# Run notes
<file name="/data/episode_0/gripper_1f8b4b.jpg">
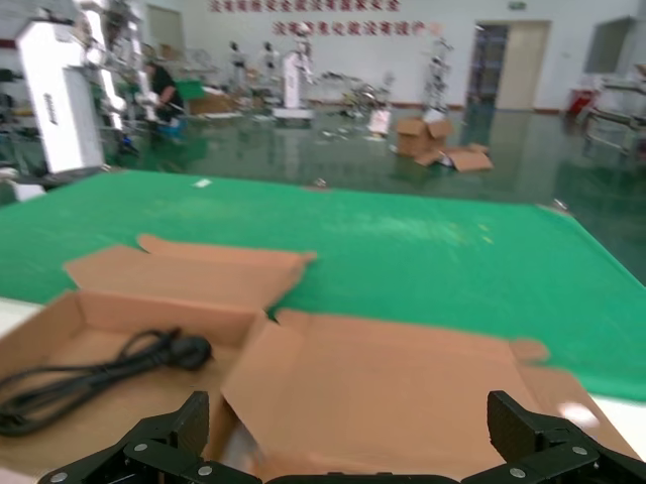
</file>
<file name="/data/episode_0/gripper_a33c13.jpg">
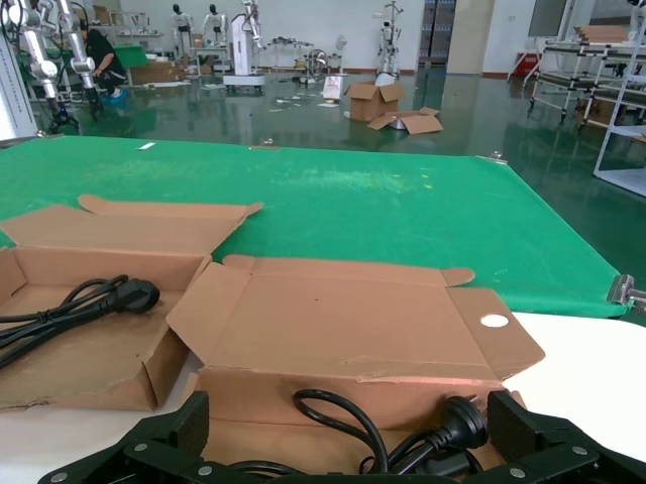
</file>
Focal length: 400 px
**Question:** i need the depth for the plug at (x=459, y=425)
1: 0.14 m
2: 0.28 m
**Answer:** 2

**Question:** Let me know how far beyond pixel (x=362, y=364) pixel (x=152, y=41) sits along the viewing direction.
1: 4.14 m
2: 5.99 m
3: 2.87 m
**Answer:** 2

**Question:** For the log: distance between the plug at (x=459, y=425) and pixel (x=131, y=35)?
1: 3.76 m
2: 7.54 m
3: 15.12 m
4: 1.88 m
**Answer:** 2

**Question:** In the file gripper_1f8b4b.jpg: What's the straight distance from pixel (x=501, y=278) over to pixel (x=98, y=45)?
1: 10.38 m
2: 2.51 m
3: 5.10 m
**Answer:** 2

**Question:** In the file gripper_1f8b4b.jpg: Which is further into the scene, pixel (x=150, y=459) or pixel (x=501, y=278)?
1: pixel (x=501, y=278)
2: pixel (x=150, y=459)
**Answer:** 1

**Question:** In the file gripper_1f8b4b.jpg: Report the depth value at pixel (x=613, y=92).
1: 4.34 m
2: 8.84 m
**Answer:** 1

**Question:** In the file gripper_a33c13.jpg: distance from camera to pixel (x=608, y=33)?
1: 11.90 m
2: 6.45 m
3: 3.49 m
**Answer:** 3

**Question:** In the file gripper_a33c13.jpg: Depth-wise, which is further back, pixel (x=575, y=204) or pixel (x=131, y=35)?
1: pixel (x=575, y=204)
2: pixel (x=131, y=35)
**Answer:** 2

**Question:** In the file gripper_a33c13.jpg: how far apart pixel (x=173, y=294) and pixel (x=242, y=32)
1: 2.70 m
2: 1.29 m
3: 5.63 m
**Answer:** 3

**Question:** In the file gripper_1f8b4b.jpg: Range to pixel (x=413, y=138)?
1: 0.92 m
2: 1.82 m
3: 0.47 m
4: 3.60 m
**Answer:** 4

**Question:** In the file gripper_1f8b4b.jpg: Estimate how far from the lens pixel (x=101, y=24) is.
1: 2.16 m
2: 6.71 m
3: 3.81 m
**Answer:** 1

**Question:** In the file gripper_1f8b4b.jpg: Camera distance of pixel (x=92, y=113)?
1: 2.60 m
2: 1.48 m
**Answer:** 1

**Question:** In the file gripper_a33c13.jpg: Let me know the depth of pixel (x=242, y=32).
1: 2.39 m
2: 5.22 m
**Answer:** 2

